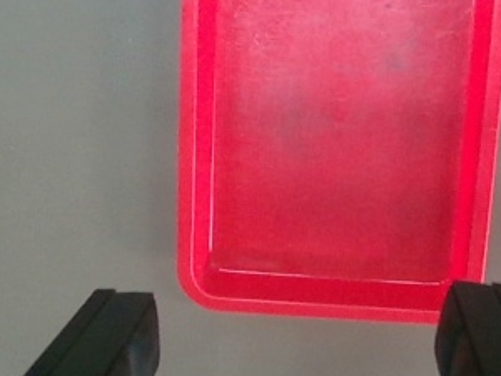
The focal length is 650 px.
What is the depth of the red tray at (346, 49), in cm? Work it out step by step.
Real span ≈ 26.5 cm
Opposite edges: (180, 112), (497, 131)
Span in the image = √((497 − 180)² + (131 − 112)²) = 318 px
Distance = focal length × real span ÷ span in the image = 650 × 26.5 ÷ 318 = 54.2 cm
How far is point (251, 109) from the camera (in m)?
0.566
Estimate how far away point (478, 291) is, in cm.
18.3
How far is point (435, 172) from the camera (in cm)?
57.3
